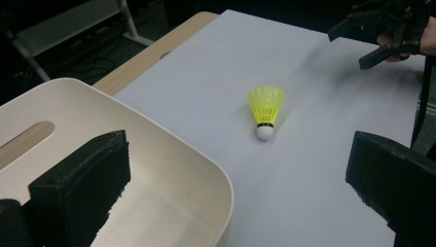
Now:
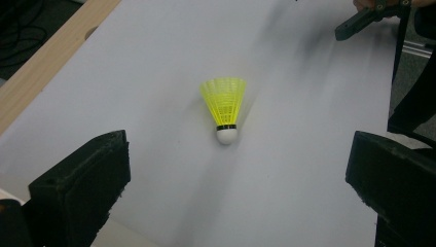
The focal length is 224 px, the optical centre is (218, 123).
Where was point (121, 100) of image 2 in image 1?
[183, 100]
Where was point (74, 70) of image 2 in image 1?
[150, 77]
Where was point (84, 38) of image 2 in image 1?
[159, 58]
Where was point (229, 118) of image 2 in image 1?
[269, 118]
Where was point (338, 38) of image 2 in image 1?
[362, 67]
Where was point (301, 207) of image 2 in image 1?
[326, 197]
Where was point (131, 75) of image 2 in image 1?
[192, 84]
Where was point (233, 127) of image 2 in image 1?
[271, 126]
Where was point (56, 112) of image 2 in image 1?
[132, 103]
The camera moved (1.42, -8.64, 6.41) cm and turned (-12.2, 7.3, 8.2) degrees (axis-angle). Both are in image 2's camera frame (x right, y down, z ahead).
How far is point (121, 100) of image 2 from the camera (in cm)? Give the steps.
In image 1: (183, 100)
Lens distortion: small
Without the rotation = (183, 100) rotated by (12.2, -7.3, -8.2) degrees = (144, 56)
Shift in y = 56 - 100 = -44 px
Pixels from centre = 56 - 123 = -67 px
Depth = (focal length · move down - pixels from centre · move ahead) / shift = (224 · (-8.64) - (-67) · 6.41) / (-44) = (-1935.36 - (-429.47)) / (-44) = -1505.89 / (-44) = 34.2 cm
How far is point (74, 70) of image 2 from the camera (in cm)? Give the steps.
In image 1: (150, 77)
Lens distortion: small
Without the rotation = (150, 77) rotated by (12.2, -7.3, -8.2) degrees = (101, 34)
Shift in y = 34 - 70 = -36 px
Pixels from centre = 34 - 123 = -89 px
Depth = (focal length · move down - pixels from centre · move ahead) / shift = (224 · (-8.64) - (-89) · 6.41) / (-36) = (-1935.36 - (-570.49)) / (-36) = -1364.87 / (-36) = 37.9 cm
